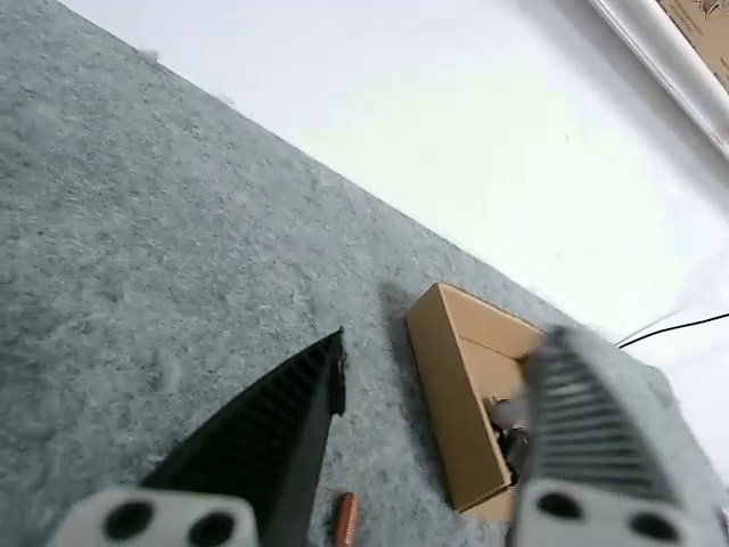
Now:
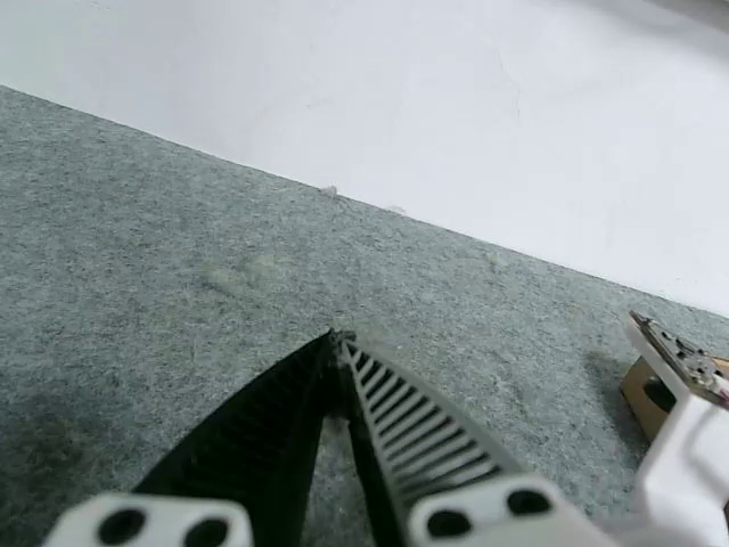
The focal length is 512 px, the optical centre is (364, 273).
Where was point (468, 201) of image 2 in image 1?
[304, 110]
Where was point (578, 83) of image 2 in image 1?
[431, 18]
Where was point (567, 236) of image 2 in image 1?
[390, 171]
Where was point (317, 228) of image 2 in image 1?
[124, 93]
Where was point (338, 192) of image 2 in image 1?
[160, 60]
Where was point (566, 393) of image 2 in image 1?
[357, 315]
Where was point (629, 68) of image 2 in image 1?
[478, 19]
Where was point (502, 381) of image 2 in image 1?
[299, 295]
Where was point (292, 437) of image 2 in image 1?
on the gripper
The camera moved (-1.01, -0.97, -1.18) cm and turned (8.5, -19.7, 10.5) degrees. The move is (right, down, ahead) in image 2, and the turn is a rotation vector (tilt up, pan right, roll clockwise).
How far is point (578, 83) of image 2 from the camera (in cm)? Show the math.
Same point in image 1: (431, 18)
Lens distortion: small
With the camera's turn undone = (431, 18) rotated by (-8.5, 19.7, -10.5) degrees = (570, 64)
Shift in y = 64 − 83 = -19 px
Pixels from centre = 64 − 273 = -209 px
Depth = (focal length × move down − pixels from centre × move ahead) / shift = (512 × (-0.97) − (-209) × (-1.18)) / (-19) = (-496.64 − 246.62) / (-19) = -743.26 / (-19) = 39.1 cm
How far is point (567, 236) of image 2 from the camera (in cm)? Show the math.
Same point in image 1: (390, 171)
Lens distortion: small
With the camera's turn undone = (390, 171) rotated by (-8.5, 19.7, -10.5) degrees = (560, 224)
Shift in y = 224 − 236 = -12 px
Pixels from centre = 224 − 273 = -49 px
Depth = (focal length × move down − pixels from centre × move ahead) / shift = (512 × (-0.97) − (-49) × (-1.18)) / (-12) = (-496.64 − 57.82) / (-12) = -554.46 / (-12) = 46.2 cm
